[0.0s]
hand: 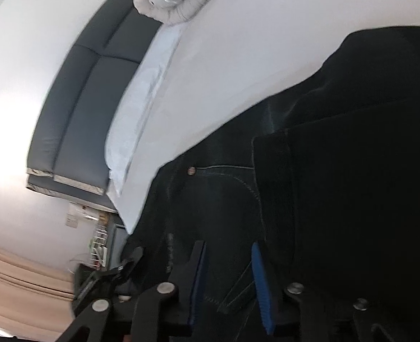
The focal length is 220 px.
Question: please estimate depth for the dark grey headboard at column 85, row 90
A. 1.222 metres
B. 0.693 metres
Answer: A

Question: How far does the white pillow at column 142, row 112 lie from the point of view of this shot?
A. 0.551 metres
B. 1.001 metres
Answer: B

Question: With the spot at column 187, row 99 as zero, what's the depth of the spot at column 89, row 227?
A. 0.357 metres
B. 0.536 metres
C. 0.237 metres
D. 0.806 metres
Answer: D

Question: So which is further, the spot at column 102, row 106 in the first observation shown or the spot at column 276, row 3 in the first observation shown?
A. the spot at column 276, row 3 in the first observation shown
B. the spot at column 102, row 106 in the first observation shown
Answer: B

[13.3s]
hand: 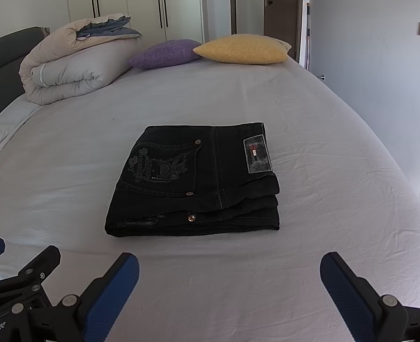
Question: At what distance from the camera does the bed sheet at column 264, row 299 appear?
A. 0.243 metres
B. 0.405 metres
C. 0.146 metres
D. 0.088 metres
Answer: A

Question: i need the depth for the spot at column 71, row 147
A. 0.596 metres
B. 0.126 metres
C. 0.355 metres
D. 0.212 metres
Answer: A

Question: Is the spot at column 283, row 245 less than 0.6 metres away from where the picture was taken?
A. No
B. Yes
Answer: B

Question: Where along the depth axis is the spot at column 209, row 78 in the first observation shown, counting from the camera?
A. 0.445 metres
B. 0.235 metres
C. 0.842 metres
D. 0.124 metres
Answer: A

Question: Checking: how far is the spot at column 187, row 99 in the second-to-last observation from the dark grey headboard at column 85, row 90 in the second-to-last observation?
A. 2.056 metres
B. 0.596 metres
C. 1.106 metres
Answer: C

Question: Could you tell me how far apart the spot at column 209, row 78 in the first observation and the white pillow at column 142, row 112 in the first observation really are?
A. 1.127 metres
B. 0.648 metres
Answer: B

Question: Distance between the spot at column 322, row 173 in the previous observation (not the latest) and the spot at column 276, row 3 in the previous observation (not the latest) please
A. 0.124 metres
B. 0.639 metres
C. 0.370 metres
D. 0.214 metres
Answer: C

